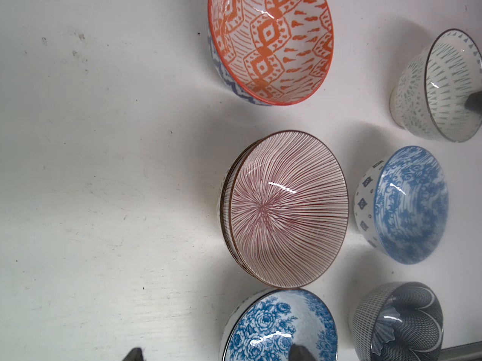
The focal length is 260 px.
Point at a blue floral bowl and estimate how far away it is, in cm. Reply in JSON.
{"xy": [402, 196], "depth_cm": 32.0}
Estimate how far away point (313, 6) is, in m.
0.23
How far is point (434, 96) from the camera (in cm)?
33.8
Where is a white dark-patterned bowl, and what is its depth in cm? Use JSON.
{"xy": [397, 320], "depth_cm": 32.3}
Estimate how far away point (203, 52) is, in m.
0.24
